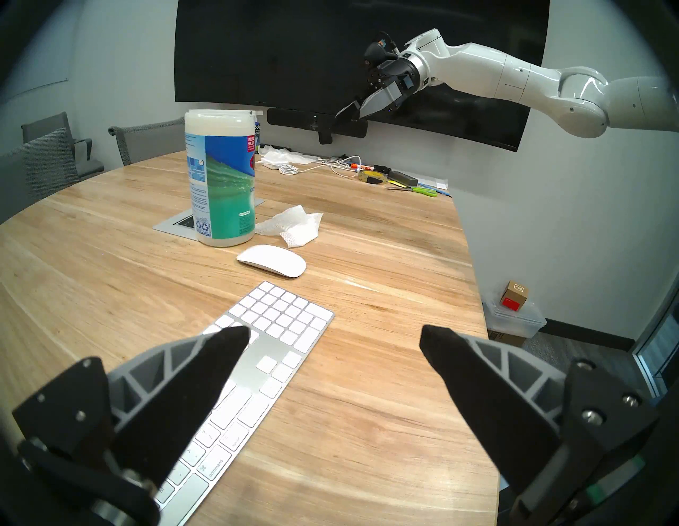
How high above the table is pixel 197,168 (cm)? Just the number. 13.6
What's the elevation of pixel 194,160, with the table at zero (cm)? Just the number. 14.7
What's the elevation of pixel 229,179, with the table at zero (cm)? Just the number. 12.1
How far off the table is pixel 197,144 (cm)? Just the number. 17.1
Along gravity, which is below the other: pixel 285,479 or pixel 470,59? pixel 285,479
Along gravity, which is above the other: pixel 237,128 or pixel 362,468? pixel 237,128
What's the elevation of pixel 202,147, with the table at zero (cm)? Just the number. 16.8
